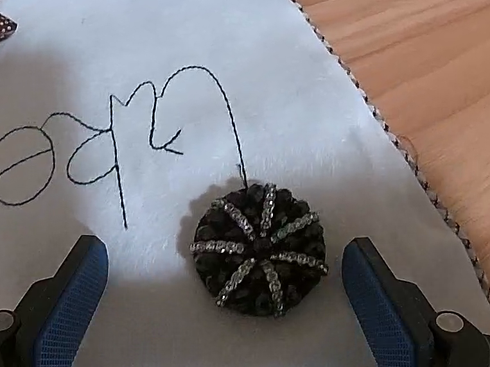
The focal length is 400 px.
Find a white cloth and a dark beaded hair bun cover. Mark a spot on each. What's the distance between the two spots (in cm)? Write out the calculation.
White cloth: at (126, 35), depth ~ 16.7 cm
Dark beaded hair bun cover: at (260, 251), depth ~ 11.2 cm
Offset in the image plane ~ 9.5 cm
Depth offset = 16.7 - 11.2 = 5.5 cm
Distance = sqrt(offset in the image plane**2 + depth offset**2) = sqrt(9.5**2 + 5.5**2) = 11.0 cm
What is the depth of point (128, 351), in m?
0.105
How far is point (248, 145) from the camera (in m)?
0.141
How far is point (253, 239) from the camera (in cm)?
11.4
